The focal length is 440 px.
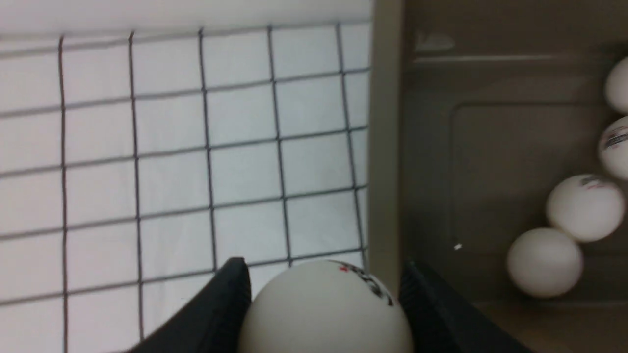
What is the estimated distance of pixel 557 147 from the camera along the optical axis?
0.291 meters

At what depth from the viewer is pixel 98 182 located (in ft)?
0.923

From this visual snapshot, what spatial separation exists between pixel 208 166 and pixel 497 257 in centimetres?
19.0

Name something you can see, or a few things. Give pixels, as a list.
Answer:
- held ball (324,314)

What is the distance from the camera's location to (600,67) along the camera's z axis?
304 mm

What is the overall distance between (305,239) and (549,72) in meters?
0.199

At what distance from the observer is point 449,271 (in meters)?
0.274

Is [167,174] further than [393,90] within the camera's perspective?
Yes

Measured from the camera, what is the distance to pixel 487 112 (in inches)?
11.46

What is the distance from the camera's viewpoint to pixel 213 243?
0.277m

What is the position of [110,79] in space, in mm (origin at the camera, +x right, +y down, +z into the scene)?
(-134, -67, 290)

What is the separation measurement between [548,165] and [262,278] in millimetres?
197

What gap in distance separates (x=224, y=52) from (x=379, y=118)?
0.138 meters

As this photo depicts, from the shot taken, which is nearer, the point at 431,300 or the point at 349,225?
the point at 431,300

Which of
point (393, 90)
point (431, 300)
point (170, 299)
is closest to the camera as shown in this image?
point (431, 300)

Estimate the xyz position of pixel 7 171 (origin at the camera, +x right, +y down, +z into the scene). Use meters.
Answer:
(-0.196, -0.007, 0.282)

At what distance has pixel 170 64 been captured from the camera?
29.1cm

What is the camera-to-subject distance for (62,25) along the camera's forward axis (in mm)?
293
